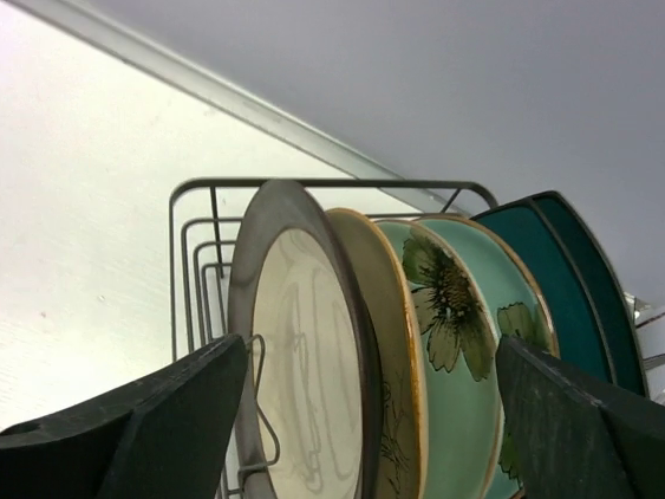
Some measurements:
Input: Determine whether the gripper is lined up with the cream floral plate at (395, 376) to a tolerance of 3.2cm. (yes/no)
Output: no
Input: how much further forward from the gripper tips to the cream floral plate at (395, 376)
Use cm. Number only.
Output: 2.1
